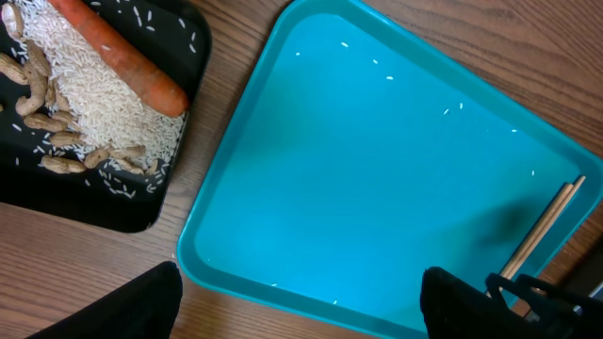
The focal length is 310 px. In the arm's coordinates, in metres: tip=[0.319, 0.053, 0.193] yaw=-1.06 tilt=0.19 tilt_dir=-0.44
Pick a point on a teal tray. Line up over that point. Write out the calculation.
Teal tray: pixel (388, 173)
Spot straight below the gripper: (267, 134)
Offset right in the picture ≈ 0.123 m
Offset up in the picture ≈ -0.045 m
Picture right, in the arm's axes = (cos(yaw), sin(yaw)) = (cos(-1.06), sin(-1.06)) = (0.489, -0.872)
Picture up, in the arm's axes = (-sin(yaw), cos(yaw)) = (0.872, 0.489)
Move = offset right · picture right + offset up · picture up = 0.123 · (0.489, -0.872) + (-0.045) · (0.872, 0.489) = (0.021, -0.129) m
New position = tip + move = (0.319, 0.053) + (0.021, -0.129) = (0.340, -0.076) m
Length of the move = √(0.021² + (-0.129)²) = 0.131 m
Already lined up (within 0.02 m)? 0.131 ≥ 0.02, so no
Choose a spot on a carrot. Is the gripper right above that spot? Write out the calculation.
Carrot: pixel (160, 92)
Spot straight below the gripper: (267, 134)
Offset right in the picture ≈ -0.080 m
Offset up in the picture ≈ 0.041 m
Picture right, in the arm's axes = (cos(yaw), sin(yaw)) = (cos(-1.06), sin(-1.06)) = (0.489, -0.872)
Picture up, in the arm's axes = (-sin(yaw), cos(yaw)) = (0.872, 0.489)
Move = offset right · picture right + offset up · picture up = -0.080 · (0.489, -0.872) + 0.041 · (0.872, 0.489) = (-0.003, 0.090) m
New position = tip + move = (0.319, 0.053) + (-0.003, 0.090) = (0.316, 0.143) m
Length of the move = √((-0.003)² + 0.090²) = 0.090 m
Lined up (within 0.02 m)? 0.090 ≥ 0.02, so no
